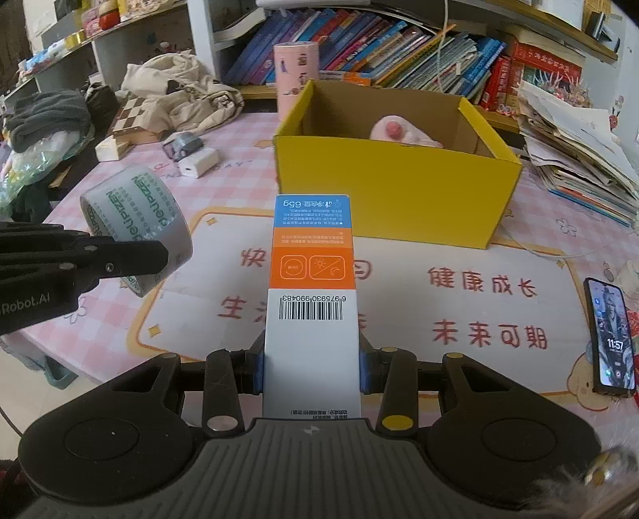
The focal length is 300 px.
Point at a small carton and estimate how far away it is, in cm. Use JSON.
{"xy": [312, 296], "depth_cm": 12.1}
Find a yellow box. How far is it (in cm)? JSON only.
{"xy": [395, 192], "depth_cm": 27.7}
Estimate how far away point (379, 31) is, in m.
0.477
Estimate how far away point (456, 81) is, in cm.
52.2
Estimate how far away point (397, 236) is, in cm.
32.1
